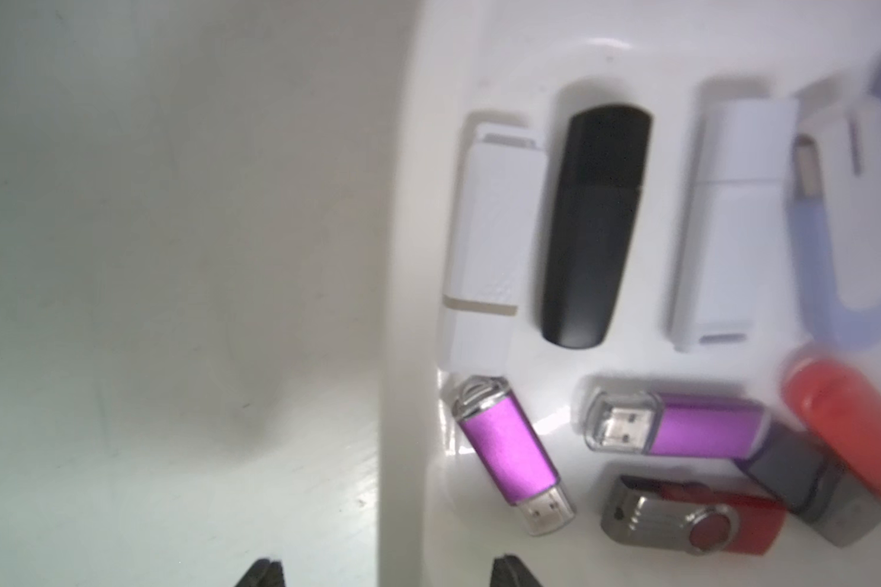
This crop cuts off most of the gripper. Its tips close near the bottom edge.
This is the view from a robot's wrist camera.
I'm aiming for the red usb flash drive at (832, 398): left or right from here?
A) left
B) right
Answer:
B
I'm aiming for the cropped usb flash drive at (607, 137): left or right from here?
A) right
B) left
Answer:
A
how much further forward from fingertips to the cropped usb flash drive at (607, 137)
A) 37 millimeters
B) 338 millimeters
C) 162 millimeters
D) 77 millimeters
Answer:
A
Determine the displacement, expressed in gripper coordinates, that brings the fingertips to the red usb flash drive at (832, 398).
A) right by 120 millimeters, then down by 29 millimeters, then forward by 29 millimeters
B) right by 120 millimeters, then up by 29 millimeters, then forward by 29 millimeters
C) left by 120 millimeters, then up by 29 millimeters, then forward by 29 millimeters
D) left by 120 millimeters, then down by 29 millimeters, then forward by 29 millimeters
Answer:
B
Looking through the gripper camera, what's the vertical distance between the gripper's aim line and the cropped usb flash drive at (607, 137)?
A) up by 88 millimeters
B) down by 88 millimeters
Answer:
A
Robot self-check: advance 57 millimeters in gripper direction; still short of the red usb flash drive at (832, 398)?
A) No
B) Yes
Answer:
A
